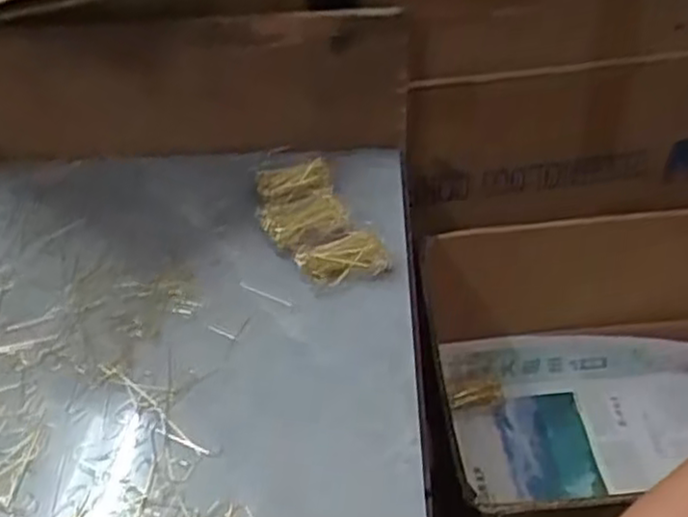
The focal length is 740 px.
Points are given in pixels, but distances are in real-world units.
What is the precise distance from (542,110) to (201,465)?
55.5 cm

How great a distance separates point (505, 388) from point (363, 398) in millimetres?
411

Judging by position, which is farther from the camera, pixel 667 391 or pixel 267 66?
pixel 667 391

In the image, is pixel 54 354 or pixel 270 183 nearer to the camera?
pixel 54 354

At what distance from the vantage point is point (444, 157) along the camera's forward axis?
0.842m

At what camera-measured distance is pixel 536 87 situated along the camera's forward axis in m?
0.812

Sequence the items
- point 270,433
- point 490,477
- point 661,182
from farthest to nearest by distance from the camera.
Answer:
point 661,182
point 490,477
point 270,433

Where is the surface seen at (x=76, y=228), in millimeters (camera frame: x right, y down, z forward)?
(-258, -29, 711)

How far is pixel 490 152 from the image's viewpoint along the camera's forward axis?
2.775 feet

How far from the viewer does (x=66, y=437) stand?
487 mm

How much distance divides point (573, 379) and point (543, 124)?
0.302m

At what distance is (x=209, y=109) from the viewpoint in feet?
2.693

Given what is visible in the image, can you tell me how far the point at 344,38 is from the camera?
0.711 metres

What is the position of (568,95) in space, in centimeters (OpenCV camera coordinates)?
(24.8, -18.0, 81.3)

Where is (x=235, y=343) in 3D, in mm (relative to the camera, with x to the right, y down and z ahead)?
(-82, 64, 556)

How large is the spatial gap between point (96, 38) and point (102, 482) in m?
0.459

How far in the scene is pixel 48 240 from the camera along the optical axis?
2.243ft

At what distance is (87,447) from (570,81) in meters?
0.622

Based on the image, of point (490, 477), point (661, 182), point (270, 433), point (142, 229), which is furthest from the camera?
point (661, 182)

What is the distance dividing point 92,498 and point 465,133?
56.0 cm

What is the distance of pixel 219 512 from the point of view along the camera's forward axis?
1.412ft

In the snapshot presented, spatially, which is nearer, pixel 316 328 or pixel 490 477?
pixel 316 328

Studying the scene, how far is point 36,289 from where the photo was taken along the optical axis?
0.634m
